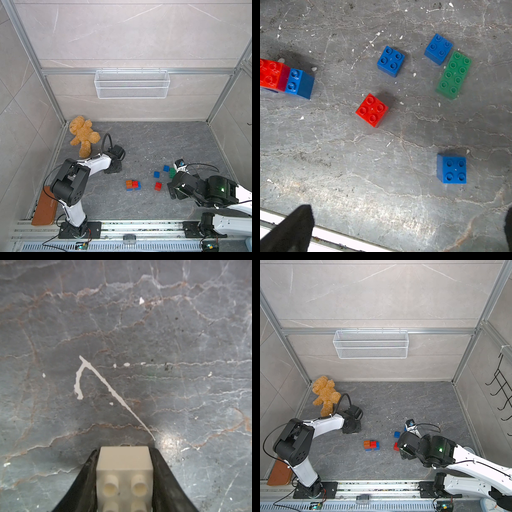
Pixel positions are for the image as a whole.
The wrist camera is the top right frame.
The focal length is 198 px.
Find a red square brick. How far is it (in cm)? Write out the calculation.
Pixel: (372, 110)
Edges: (362, 103), (382, 117)
Apparent size = sqrt((382 - 362)^2 + (117 - 103)^2) = 24 px
Physical size: about 3.2 cm
Depth = focal length * physical size / apparent size = 198 * 3.2 / 24 = 26.4 cm
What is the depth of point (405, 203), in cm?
28.6
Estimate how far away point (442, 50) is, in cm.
29.8
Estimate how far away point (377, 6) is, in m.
0.33
